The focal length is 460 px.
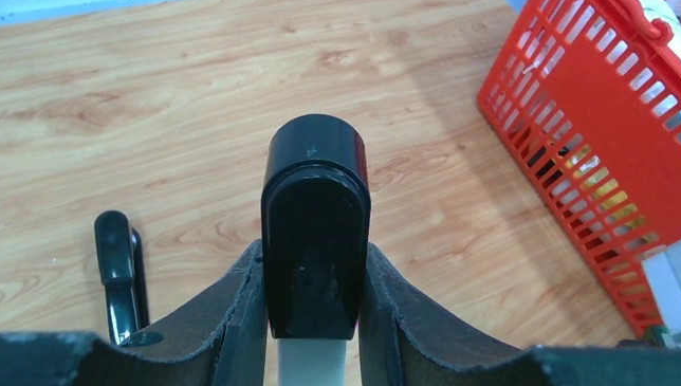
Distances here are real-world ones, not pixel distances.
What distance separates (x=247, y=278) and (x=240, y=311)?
0.063ft

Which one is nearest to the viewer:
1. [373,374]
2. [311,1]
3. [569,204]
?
[373,374]

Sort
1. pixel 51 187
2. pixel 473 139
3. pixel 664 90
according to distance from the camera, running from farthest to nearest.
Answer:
1. pixel 473 139
2. pixel 51 187
3. pixel 664 90

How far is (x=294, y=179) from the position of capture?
0.109 metres

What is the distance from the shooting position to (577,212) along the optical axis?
53.9cm

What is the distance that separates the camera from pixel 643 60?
0.404m

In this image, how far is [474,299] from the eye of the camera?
0.499 metres

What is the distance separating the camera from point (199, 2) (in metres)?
0.607

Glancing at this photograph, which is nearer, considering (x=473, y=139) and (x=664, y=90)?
(x=664, y=90)

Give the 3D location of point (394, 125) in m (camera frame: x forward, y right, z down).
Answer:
(0.589, 0.068, -0.086)

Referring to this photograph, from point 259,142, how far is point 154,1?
25.9 cm

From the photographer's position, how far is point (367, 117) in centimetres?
58.4

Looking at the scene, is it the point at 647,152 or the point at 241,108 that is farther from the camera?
the point at 241,108

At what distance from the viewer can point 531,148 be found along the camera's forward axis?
57.4 cm

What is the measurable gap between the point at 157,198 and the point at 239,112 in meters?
0.144

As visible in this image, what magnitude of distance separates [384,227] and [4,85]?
0.444 meters

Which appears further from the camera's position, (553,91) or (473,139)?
(473,139)

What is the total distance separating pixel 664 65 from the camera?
0.393 m

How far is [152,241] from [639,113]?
0.476m

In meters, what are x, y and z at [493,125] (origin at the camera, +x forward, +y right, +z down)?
(0.623, 0.204, -0.091)

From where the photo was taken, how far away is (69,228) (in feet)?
1.390

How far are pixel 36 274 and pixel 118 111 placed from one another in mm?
195

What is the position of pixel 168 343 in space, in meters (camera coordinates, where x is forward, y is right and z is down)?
(0.068, -0.026, 0.023)
